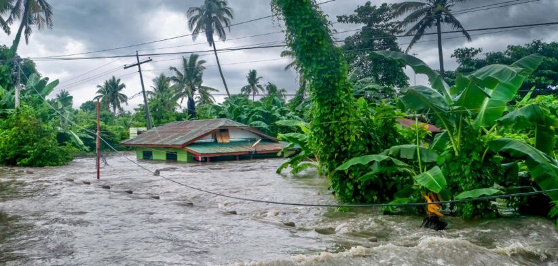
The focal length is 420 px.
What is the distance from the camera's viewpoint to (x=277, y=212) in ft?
36.7

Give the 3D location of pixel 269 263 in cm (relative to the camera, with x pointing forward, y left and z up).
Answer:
(637, 15, -197)

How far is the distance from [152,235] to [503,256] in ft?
20.9

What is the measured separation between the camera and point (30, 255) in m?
6.98

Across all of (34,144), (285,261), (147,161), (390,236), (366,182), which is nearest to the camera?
(285,261)

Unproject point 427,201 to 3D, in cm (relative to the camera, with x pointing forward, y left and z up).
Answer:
(959, -336, -155)

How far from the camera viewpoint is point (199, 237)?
27.2 feet

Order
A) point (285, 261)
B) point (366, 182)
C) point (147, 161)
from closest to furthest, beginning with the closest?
point (285, 261) < point (366, 182) < point (147, 161)

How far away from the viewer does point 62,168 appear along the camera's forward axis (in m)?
25.3

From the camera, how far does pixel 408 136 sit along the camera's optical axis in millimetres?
12031

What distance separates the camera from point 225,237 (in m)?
8.25

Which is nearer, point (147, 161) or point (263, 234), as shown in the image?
point (263, 234)

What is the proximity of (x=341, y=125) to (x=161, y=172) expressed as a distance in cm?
1435

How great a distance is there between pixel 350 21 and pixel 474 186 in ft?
94.7

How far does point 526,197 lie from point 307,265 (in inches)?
239

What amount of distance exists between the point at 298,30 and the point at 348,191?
14.8 feet

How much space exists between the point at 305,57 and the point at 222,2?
115ft

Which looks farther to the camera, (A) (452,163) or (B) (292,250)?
(A) (452,163)

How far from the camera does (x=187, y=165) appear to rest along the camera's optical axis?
1032 inches

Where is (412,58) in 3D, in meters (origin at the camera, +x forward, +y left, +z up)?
(9.63, -3.04, 1.69)

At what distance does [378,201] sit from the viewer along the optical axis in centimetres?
1126

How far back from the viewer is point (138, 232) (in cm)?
875
